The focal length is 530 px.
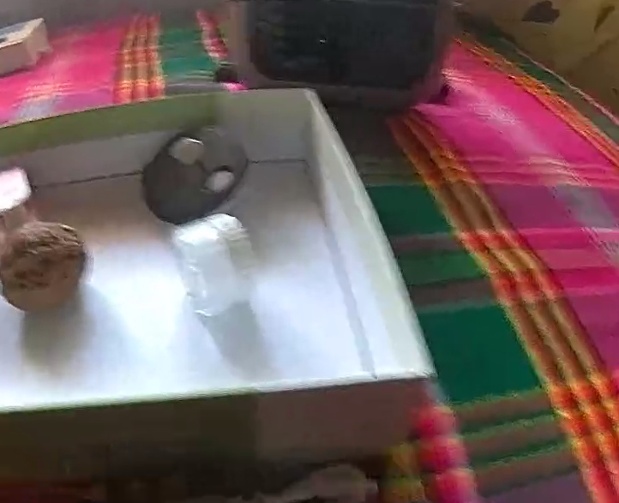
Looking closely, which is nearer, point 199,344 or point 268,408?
point 268,408

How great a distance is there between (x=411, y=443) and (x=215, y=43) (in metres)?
0.35

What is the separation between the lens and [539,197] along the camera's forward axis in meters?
0.24

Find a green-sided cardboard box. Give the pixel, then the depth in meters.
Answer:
[50, 440], 0.098 meters

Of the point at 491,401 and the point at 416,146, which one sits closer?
the point at 491,401

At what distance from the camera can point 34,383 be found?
0.14m

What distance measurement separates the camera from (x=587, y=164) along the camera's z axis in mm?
277

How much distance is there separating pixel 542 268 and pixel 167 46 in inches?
12.46

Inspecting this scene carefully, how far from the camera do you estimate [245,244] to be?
15.1cm

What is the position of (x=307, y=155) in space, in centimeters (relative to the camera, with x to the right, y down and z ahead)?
(0.0, -4.2, 22.8)

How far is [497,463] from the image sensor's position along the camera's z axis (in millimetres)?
130

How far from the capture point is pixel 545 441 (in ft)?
0.45

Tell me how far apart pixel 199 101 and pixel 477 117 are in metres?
0.17

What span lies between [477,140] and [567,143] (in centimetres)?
7.1

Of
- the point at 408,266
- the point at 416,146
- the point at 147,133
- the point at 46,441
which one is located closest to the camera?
the point at 46,441

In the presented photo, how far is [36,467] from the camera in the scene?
0.10 m

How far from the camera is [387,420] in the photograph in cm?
11.5

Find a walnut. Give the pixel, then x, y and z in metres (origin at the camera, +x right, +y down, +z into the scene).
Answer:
(41,266), at (-0.080, 0.002, 0.146)

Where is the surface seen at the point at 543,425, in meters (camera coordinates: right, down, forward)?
(0.071, 0.048, 0.140)
